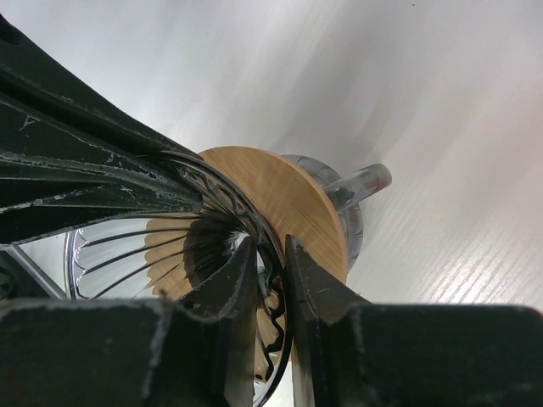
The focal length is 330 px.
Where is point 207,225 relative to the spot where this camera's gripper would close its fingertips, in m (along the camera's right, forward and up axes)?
(-0.033, 0.020, 0.007)

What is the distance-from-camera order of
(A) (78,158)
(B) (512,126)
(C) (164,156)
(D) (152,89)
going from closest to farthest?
(A) (78,158)
(C) (164,156)
(B) (512,126)
(D) (152,89)

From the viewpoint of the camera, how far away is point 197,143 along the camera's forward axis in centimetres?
30.1

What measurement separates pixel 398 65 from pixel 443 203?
0.103 m

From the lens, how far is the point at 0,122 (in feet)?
0.270

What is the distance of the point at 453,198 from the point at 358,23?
14.6 cm

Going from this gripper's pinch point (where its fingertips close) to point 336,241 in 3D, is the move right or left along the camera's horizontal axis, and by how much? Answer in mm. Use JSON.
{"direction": "right", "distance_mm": 29}

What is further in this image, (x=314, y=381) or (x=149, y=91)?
(x=149, y=91)

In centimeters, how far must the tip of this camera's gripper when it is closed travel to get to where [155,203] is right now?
5.3

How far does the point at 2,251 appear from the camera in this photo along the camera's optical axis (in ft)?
1.302

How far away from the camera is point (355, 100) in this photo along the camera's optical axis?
249 millimetres

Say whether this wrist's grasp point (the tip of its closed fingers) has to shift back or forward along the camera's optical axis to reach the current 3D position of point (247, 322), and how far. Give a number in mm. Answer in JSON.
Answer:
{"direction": "back", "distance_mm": 70}

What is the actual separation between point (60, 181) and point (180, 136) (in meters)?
0.212

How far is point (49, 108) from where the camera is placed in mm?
93

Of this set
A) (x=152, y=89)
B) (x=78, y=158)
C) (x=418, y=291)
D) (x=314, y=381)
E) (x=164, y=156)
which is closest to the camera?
(x=314, y=381)

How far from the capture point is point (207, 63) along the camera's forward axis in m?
0.291

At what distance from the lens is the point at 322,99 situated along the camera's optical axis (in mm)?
258

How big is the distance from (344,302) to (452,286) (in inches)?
7.74

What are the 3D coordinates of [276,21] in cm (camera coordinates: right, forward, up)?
(0.1, 26.7, 14.9)

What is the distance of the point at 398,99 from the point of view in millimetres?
238

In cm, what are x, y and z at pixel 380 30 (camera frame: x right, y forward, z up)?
(7.7, 23.9, 12.8)

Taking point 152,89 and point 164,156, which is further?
point 152,89

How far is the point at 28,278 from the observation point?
0.387 metres

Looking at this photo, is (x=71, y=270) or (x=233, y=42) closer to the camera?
(x=71, y=270)

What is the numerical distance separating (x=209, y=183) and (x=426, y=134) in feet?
0.558

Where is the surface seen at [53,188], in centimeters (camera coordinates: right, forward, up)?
(-7.1, 10.5, 0.5)

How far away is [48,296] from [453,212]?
0.422 m
